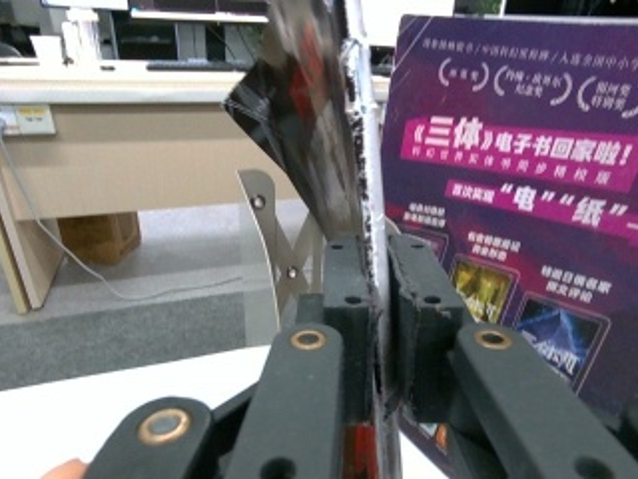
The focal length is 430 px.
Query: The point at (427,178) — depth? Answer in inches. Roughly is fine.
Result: I'd say 10 in.
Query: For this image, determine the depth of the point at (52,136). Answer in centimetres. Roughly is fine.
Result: The camera is 126 cm from the point at (52,136).
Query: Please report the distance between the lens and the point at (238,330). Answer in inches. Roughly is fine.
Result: Looks like 57 in.
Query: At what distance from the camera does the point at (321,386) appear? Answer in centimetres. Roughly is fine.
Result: It's about 6 cm away.
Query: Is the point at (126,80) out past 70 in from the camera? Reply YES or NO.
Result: NO
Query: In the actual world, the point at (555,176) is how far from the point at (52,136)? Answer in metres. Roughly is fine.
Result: Close to 1.40 m.
